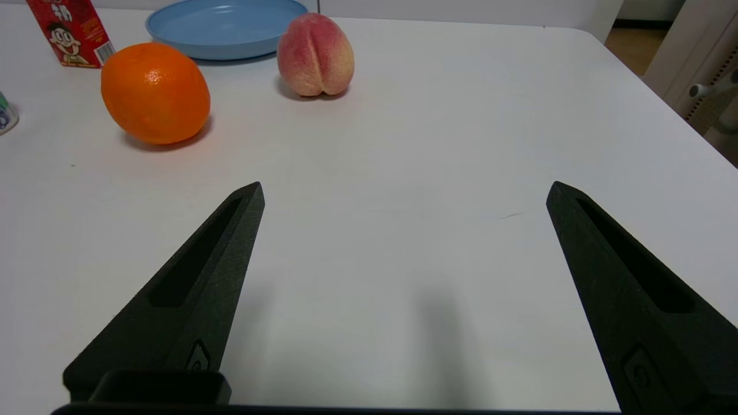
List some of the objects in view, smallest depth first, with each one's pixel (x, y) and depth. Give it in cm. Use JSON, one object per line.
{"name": "orange fruit", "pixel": [154, 92], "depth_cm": 27.3}
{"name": "green and white can", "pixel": [8, 117], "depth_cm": 32.5}
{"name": "pink peach", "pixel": [315, 57], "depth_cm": 33.8}
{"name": "red drink carton", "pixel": [74, 29], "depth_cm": 38.5}
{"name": "blue plate", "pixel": [203, 29], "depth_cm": 49.4}

